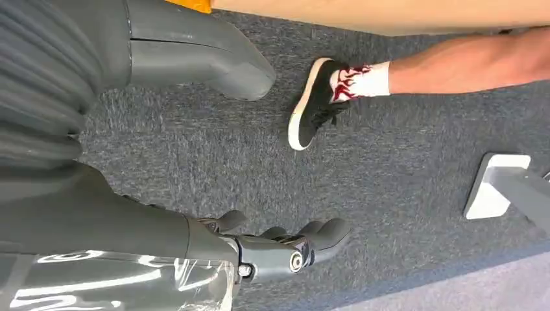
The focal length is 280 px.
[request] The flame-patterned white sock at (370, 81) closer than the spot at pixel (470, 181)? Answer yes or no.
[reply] yes
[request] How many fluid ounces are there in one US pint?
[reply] 16 fluid ounces.
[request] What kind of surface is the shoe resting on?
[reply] The shoe is resting on a carpeted floor.
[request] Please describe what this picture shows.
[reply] The picture shows grey robotic parts, including a hand with dark fingers, above a grey carpet, with a person's lower leg in a patterned sock and black shoe nearby and a white object at one side.
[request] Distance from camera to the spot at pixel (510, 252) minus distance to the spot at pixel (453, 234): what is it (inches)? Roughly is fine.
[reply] Just about 10 inches.
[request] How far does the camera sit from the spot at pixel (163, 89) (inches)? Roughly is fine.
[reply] Depth: 28 inches.
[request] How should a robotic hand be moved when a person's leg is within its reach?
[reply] Slowly, avoiding any contact.
